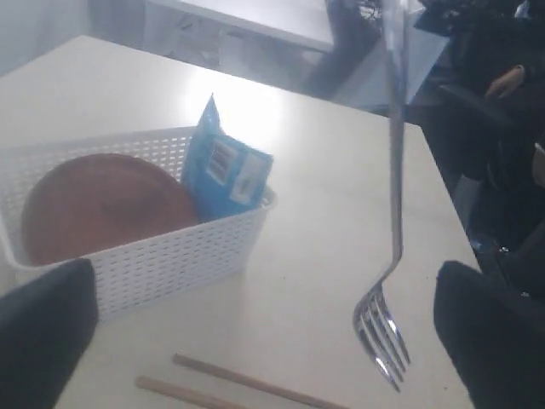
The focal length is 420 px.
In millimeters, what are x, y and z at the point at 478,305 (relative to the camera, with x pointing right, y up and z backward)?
(49, -28, -100)

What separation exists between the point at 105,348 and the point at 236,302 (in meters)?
0.12

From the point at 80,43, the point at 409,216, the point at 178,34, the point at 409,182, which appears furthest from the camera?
the point at 178,34

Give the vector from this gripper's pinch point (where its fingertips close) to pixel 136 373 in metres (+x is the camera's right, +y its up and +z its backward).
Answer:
(-0.105, -0.112, -0.205)

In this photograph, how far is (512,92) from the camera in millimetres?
1155

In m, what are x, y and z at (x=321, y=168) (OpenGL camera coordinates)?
(0.077, 0.027, -0.641)

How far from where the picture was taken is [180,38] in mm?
1651

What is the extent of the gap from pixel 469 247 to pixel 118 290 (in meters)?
0.45

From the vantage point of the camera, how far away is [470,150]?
4.001 feet

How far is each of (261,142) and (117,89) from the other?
0.25m

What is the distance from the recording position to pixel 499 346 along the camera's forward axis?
0.09 metres

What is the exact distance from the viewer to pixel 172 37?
165.7cm

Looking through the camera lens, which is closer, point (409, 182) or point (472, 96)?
point (409, 182)

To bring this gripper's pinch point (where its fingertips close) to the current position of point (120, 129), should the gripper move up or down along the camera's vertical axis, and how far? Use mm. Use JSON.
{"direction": "up", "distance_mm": 112}

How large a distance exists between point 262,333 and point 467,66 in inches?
68.53

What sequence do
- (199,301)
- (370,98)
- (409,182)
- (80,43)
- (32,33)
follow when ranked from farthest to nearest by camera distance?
(370,98) > (32,33) > (80,43) > (409,182) > (199,301)

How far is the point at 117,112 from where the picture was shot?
0.63 m

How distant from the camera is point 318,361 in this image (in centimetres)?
37.1

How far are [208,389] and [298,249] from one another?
0.638ft

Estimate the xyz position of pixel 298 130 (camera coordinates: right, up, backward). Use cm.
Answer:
(4.7, 9.5, -72.6)

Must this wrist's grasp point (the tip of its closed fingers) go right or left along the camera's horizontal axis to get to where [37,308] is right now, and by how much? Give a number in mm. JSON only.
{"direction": "left", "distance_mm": 52}

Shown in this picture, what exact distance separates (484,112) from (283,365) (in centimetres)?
97.0

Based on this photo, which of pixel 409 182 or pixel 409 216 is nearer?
pixel 409 216

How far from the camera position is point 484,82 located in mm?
1725

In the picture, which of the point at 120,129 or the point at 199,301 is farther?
the point at 120,129

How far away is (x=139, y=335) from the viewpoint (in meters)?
0.35

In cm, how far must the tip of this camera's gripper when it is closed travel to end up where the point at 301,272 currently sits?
34.1
